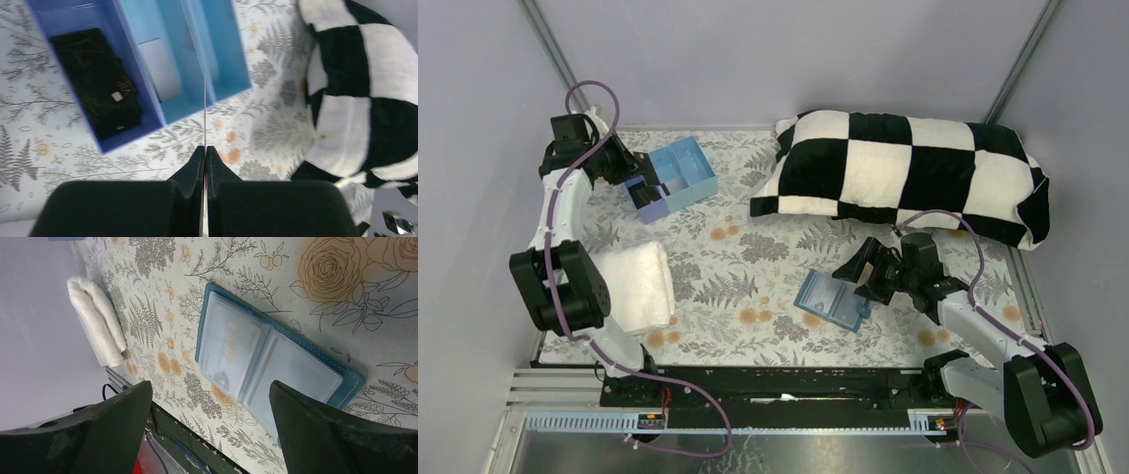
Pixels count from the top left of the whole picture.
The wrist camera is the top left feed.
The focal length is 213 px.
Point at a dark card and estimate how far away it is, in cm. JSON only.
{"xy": [96, 89], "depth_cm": 25.5}
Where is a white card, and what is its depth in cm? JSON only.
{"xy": [159, 69], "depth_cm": 30.6}
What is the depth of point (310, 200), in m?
0.03
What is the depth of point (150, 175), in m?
0.32
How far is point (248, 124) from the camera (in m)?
0.41
